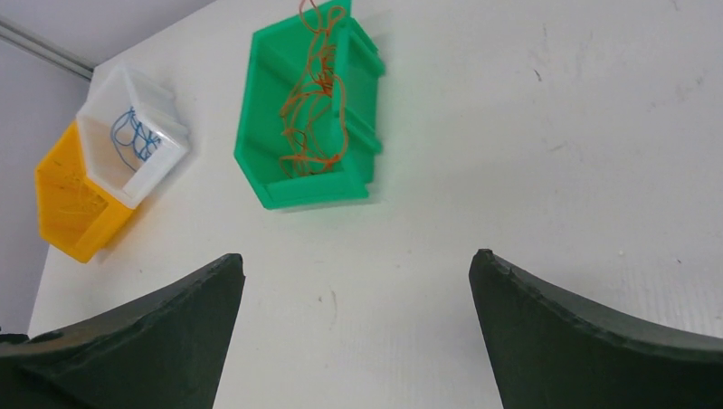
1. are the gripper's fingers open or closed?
they're open, with a wide gap between them.
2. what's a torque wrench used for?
it's used to tighten bolts or nuts to a specific torque.
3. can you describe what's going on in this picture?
a dark two-fingered gripper is held open over a pale, scuffed surface. a few plastic bins in different colours sit toward the top and left, and a couple of them have tangled cord inside. nothing is being held right now.
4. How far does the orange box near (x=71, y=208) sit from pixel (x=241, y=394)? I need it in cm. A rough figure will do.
approx. 42 centimetres
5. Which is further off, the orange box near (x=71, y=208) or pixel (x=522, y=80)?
the orange box near (x=71, y=208)
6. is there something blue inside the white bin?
yes, there's a tangle of thin blue cord or wire in it.
